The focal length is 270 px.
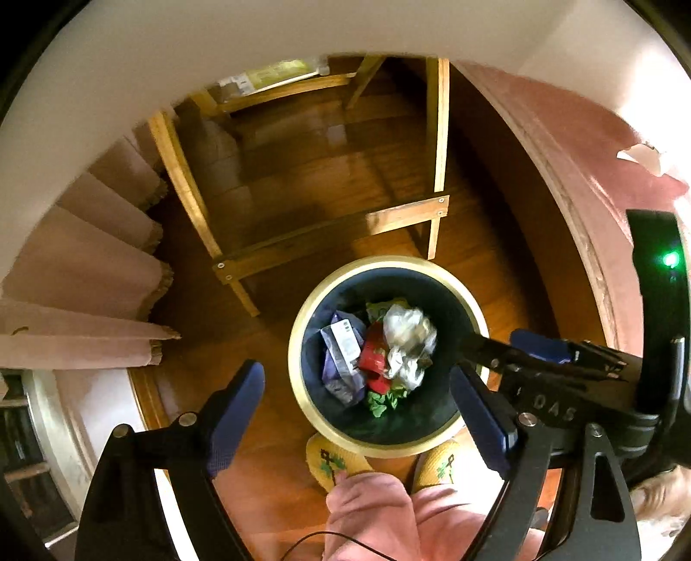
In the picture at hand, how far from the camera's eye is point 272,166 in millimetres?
607

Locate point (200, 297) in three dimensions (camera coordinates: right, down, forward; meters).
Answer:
(-0.361, 0.005, 0.540)

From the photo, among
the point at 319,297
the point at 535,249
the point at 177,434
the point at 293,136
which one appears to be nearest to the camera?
the point at 177,434

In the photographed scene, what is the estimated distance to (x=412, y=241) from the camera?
0.604 metres

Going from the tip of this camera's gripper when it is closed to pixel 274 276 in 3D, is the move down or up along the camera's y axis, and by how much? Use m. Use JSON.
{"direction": "up", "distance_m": 0.077}

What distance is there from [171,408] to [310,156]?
724 mm

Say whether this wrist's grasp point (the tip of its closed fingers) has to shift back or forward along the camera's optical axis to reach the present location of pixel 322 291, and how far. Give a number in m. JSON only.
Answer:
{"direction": "forward", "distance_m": 0.208}

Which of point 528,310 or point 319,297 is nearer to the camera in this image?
point 319,297

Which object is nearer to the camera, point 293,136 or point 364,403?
point 364,403

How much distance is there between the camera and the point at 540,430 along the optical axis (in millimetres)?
63

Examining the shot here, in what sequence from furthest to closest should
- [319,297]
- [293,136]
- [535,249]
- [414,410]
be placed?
[293,136] > [535,249] > [414,410] > [319,297]

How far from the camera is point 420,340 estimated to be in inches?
17.04

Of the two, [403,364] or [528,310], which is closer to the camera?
[403,364]

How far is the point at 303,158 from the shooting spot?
620 mm

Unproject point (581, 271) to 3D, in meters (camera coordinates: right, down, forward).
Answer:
(0.425, -0.046, 0.366)

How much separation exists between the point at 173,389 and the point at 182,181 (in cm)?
46.1

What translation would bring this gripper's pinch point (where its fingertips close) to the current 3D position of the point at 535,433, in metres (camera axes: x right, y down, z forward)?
(0.058, 0.010, -0.067)

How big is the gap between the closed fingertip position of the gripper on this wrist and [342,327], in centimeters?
30.1

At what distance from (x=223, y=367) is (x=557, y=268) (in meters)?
0.751

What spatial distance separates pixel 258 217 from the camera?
581 millimetres

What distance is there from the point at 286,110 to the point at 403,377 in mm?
792

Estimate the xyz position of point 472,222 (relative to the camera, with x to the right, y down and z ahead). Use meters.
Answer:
(0.289, -0.183, 0.604)

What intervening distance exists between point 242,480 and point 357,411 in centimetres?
35.9

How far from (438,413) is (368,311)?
20.8 centimetres

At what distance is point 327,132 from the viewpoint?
2.113 feet

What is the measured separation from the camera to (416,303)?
1.458ft

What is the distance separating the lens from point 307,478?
491mm
